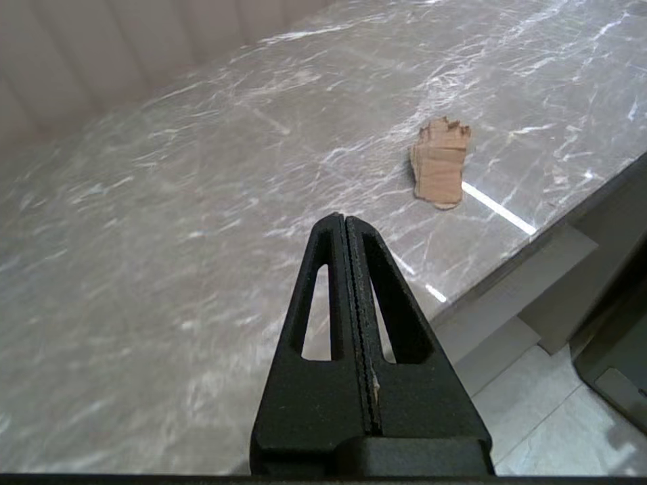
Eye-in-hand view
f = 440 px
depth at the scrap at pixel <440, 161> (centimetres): 42.1
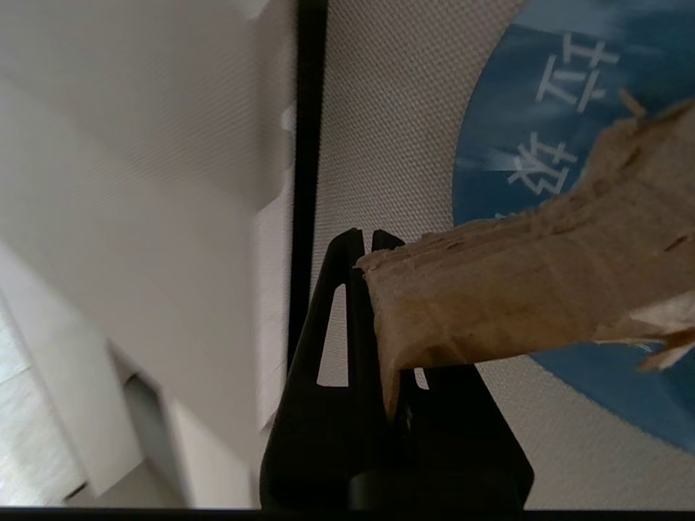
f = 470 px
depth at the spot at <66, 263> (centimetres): 30.2
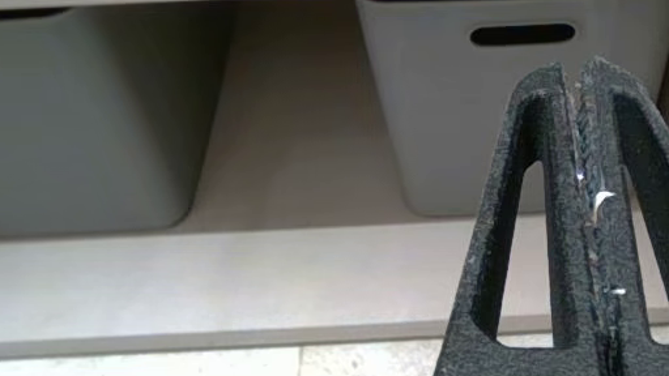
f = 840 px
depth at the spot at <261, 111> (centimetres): 93.4
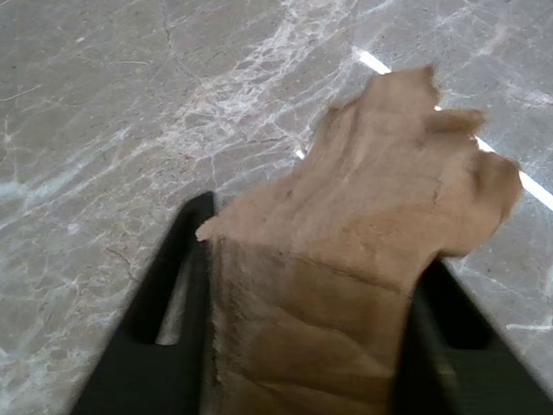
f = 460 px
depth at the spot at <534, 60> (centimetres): 14.3
